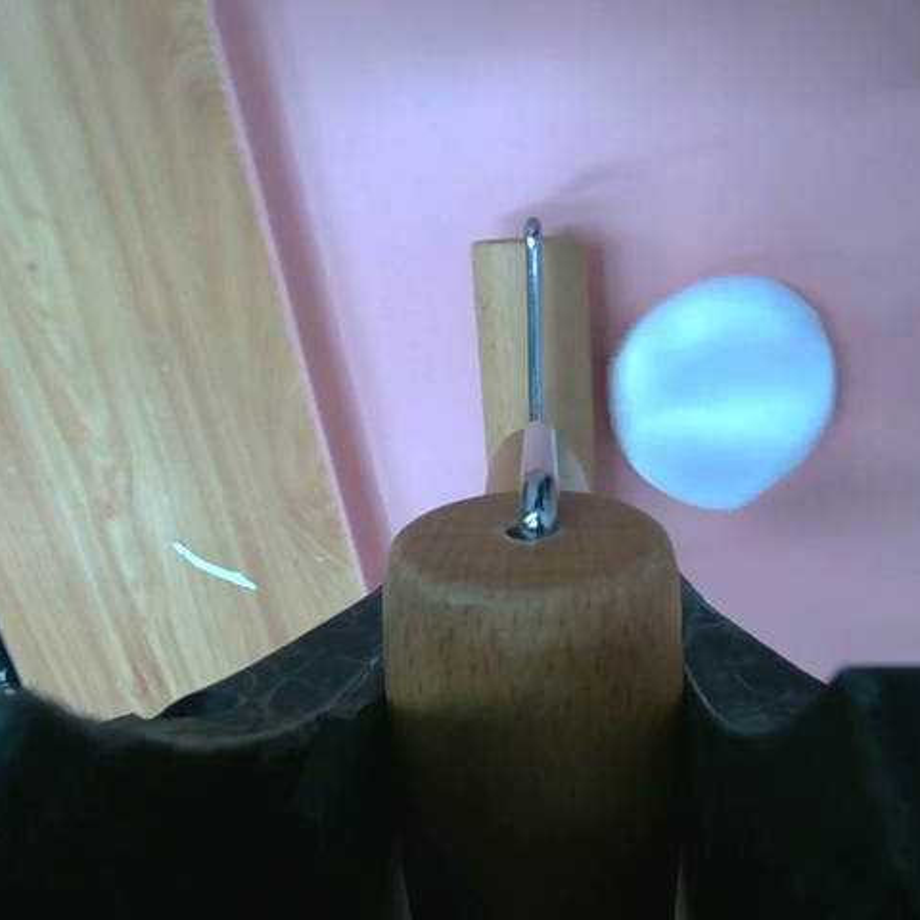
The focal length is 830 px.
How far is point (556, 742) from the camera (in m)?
0.079
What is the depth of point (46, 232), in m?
0.269
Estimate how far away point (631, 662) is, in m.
0.081
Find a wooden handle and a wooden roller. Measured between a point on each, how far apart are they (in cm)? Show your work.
Wooden handle: at (497, 253), depth: about 20.7 cm
Wooden roller: at (531, 589), depth: about 7.9 cm
Difference across the image: about 6.6 cm
Depth difference = 20.7 - 7.9 = 12.8 cm
Straight-line distance = sqrt(difference across the image^2 + depth difference^2) = sqrt(6.6^2 + 12.8^2) = 14.4 cm
